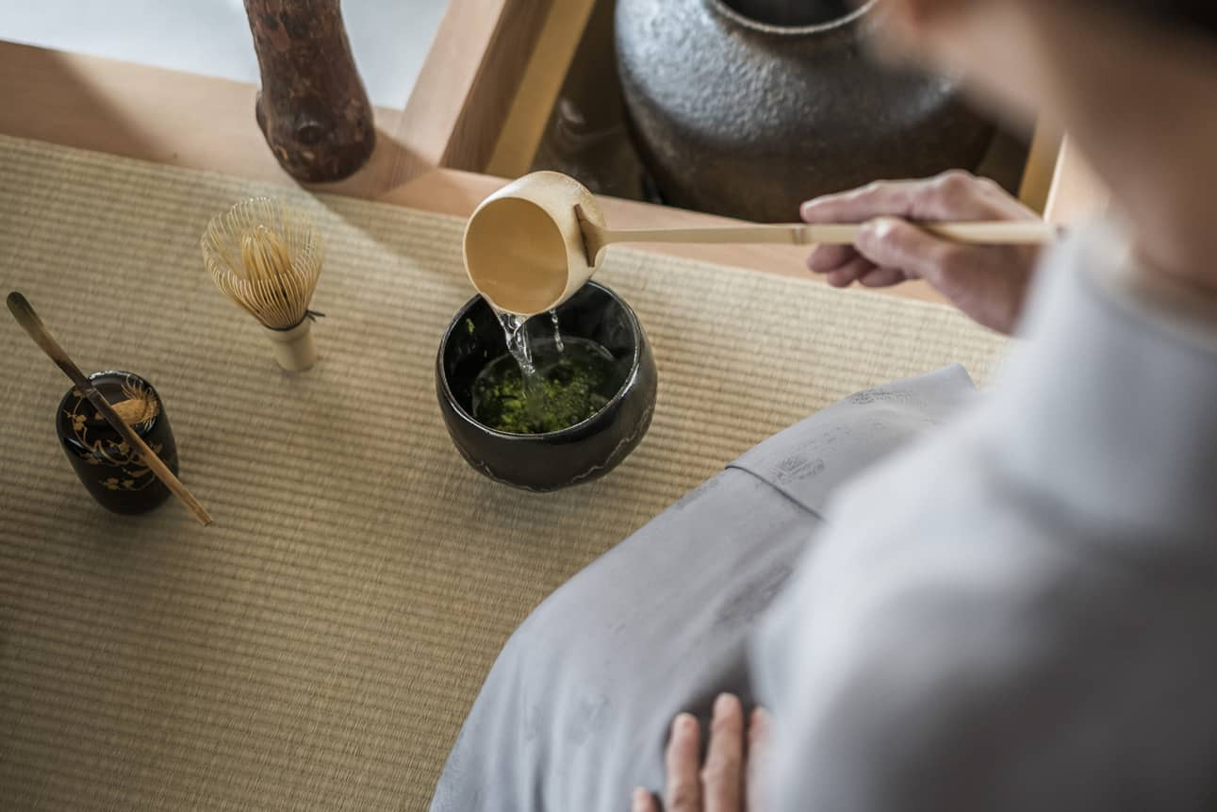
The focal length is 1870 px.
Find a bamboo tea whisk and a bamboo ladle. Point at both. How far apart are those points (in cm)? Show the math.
Bamboo tea whisk: pixel (269, 272), depth ≈ 110.2 cm
Bamboo ladle: pixel (572, 240), depth ≈ 99.9 cm
Difference across the image ≈ 18.1 cm
Depth difference = 110.2 − 99.9 = 10.3 cm
Total distance = √(difference across the image² + depth difference²) = √(18.1² + 10.3²) = 20.8 cm
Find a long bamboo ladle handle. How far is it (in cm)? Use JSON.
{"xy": [810, 233], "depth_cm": 84.1}
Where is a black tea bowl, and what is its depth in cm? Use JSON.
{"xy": [565, 443], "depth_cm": 103.0}
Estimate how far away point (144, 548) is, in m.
1.122
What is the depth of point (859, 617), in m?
0.660
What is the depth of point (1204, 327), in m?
0.598
